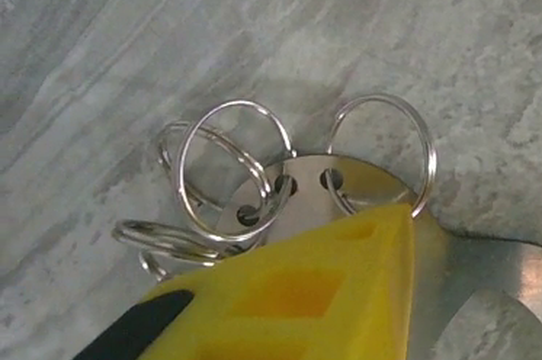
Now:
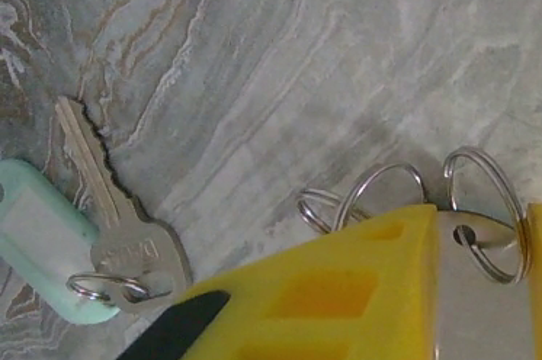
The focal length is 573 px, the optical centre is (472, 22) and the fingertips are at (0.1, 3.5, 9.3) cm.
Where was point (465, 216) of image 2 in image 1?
[334, 160]
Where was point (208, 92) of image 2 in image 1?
[35, 42]
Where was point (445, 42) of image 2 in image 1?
out of view
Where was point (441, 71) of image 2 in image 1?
[304, 12]
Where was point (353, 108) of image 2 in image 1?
[209, 53]
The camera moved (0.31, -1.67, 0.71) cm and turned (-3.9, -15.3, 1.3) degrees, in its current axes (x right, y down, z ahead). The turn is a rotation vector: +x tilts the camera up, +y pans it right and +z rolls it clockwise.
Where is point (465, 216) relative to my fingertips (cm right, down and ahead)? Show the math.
Match in image 1: (334, 160)
Lens distortion: small
With the camera's turn undone = (334, 160) rotated by (3.9, 15.3, -1.3) degrees = (493, 117)
Shift in y = 117 - 216 = -99 px
Pixels from centre = 117 - 22 = 95 px
Depth = (focal length * move down - pixels from centre * move ahead) / shift = (573 * (-1.67) - 95 * 0.71) / (-99) = (-956.91 - 67.45) / (-99) = -1024.36 / (-99) = 10.3 cm
Right of the camera = (x - centre x) * depth / focal length = (465 - 472) * 10.3 / 573 = -0.1 cm
Down from the camera = (y - centre y) * depth / focal length = (216 - 22) * 10.3 / 573 = 3.5 cm
Offset = (right, down, depth) - fingertips = (-0.1, 3.5, 10.3) - (0.1, 3.5, 9.3) = (-0.2, 0.0, 1.0) cm
Would the fingertips close on that exact spot? maybe
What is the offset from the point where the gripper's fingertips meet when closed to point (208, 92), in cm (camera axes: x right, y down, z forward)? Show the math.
Match in image 1: (35, 42)
Lens distortion: small
With the camera's turn undone = (35, 42) rotated by (3.9, 15.3, -1.3) degrees = (240, 10)
Shift in y = 10 - 92 = -82 px
Pixels from centre = 10 - 22 = -12 px
Depth = (focal length * move down - pixels from centre * move ahead) / shift = (573 * (-1.67) - (-12) * 0.71) / (-82) = (-956.91 - (-8.52)) / (-82) = -948.39 / (-82) = 11.6 cm
Right of the camera = (x - centre x) * depth / focal length = (208 - 472) * 11.6 / 573 = -5.3 cm
Down from the camera = (y - centre y) * depth / focal length = (92 - 22) * 11.6 / 573 = 1.4 cm
Offset = (right, down, depth) - fingertips = (-5.3, 1.4, 11.6) - (0.1, 3.5, 9.3) = (-5.4, -2.1, 2.3) cm
Would the fingertips close on that exact spot? no
